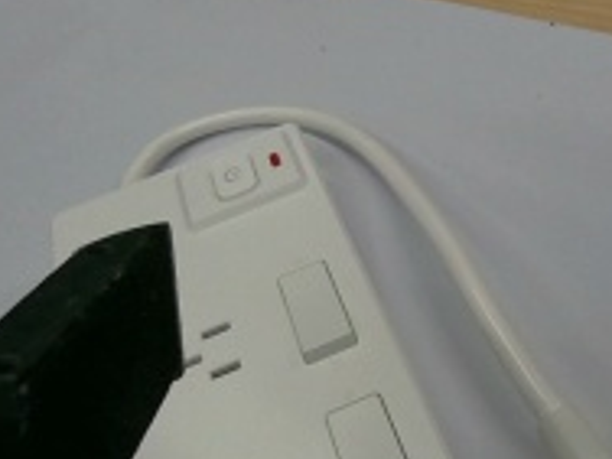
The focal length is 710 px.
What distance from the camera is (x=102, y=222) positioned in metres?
0.230

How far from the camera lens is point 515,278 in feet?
0.667

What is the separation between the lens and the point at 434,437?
0.506 feet

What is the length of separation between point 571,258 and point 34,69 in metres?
0.270

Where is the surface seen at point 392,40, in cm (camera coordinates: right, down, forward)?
(3.7, -7.9, 29.4)

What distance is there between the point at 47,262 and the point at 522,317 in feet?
0.546

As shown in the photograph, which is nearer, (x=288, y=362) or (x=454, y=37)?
(x=288, y=362)

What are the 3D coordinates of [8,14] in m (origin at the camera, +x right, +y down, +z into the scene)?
(-0.158, -0.116, 0.397)

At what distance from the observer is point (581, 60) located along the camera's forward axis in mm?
255

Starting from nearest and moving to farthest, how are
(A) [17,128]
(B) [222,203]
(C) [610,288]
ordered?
1. (C) [610,288]
2. (B) [222,203]
3. (A) [17,128]

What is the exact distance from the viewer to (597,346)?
18.3 cm

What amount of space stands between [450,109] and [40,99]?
189 millimetres

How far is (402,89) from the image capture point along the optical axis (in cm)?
27.2

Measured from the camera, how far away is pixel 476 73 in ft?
0.875

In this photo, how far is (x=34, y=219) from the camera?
0.280 meters

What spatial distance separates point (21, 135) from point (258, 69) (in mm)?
106

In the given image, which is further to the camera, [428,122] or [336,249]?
[428,122]
